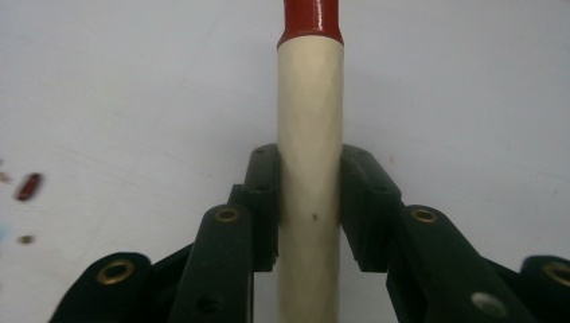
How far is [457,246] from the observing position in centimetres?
6.1

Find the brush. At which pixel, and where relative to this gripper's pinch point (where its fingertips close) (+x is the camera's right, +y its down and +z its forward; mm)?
(309, 127), offset (-1, -17, -21)

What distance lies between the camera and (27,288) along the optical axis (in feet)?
0.450

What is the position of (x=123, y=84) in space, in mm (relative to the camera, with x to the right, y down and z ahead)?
(-105, -50, 190)

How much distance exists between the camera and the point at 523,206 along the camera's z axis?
155 millimetres

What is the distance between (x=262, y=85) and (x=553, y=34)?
0.696 feet

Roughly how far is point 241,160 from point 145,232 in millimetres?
61

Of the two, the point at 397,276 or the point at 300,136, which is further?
the point at 300,136

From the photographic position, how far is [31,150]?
0.554 ft

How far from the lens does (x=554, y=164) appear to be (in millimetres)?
166

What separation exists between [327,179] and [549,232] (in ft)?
0.455

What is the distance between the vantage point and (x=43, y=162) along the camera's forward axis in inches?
6.53

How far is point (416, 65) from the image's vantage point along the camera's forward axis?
19.6cm

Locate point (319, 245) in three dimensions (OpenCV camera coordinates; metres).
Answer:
(0.011, 0.026, 0.092)

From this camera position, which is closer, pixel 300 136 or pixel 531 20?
pixel 300 136

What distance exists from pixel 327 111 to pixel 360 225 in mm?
36

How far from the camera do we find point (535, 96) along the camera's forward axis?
18.6 cm

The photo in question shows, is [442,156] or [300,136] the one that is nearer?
[300,136]
